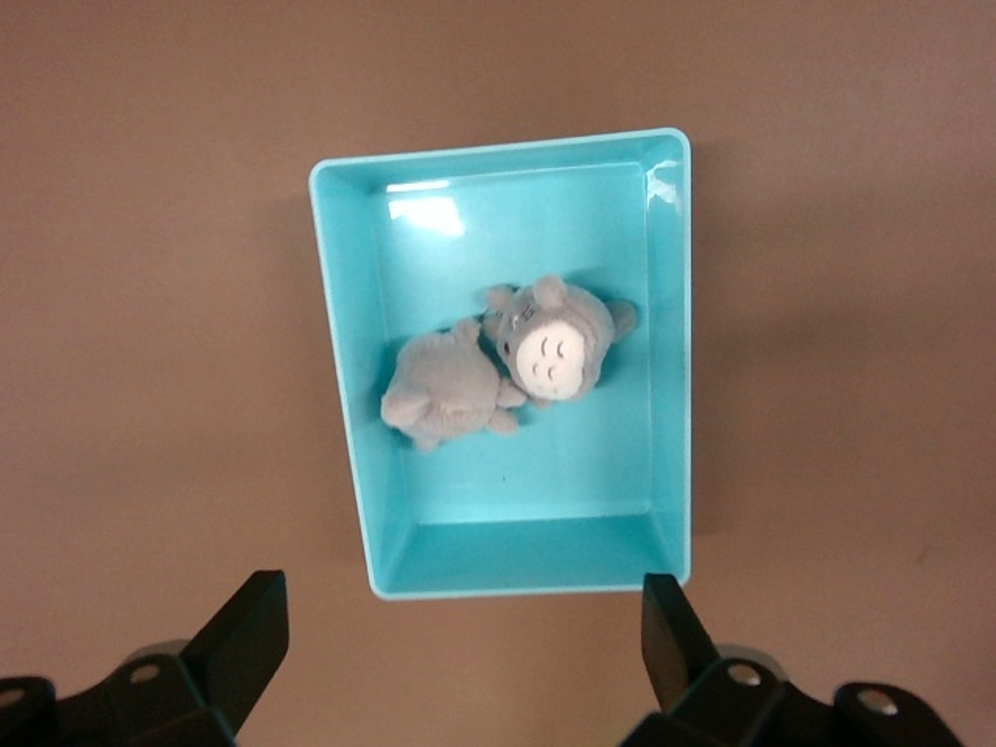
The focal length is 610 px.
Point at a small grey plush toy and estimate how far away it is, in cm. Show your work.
Pixel: (447, 392)
Edges: (427, 334), (463, 434)
Apparent size = √((463 − 427)² + (434 − 334)²) = 106 px
Real size ≈ 8.2 cm
Distance from the camera = focal length × real size / apparent size = 610 × 8.2 / 106 = 47.2 cm
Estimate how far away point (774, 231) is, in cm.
47.5
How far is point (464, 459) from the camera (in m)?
0.539
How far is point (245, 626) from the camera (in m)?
0.128
